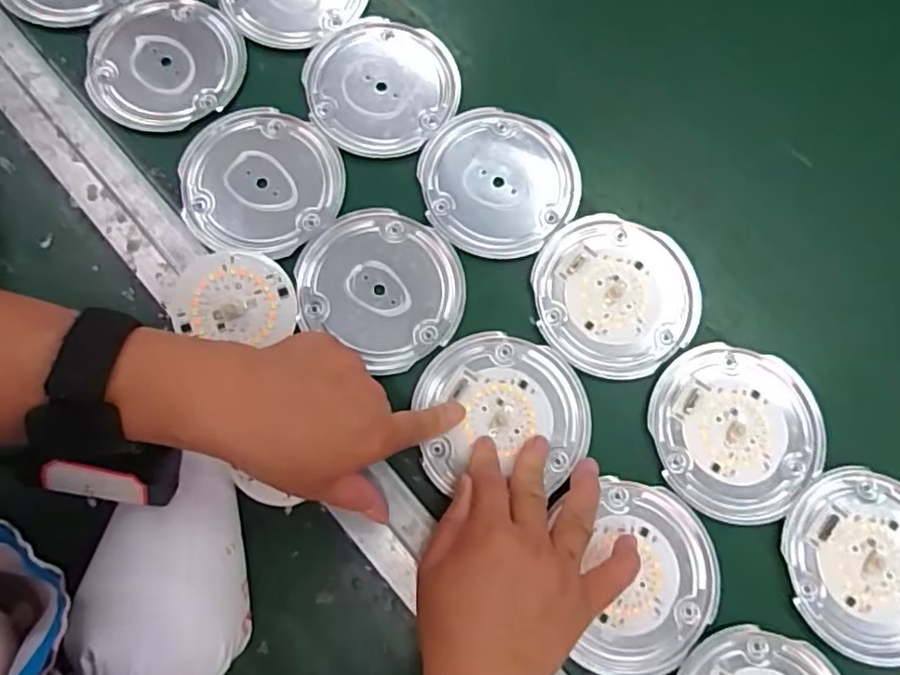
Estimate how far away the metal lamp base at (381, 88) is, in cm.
44.3
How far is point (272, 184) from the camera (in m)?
0.421
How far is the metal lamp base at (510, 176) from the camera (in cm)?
42.7
